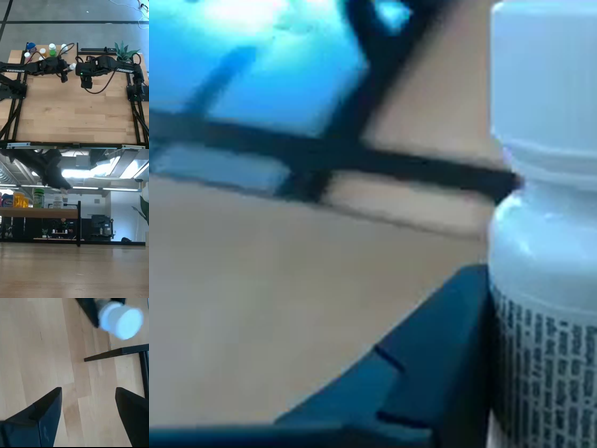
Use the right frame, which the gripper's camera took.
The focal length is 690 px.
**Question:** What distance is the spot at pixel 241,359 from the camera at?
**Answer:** Roughly 21 centimeters from the viewpoint.

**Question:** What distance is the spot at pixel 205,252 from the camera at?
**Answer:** Roughly 24 centimeters from the viewpoint.

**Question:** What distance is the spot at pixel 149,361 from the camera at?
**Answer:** Roughly 22 centimeters from the viewpoint.

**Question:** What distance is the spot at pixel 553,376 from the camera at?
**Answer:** Roughly 9 centimeters from the viewpoint.

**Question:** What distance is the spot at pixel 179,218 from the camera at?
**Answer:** Roughly 25 centimeters from the viewpoint.

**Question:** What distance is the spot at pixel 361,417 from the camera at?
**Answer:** Roughly 6 centimeters from the viewpoint.

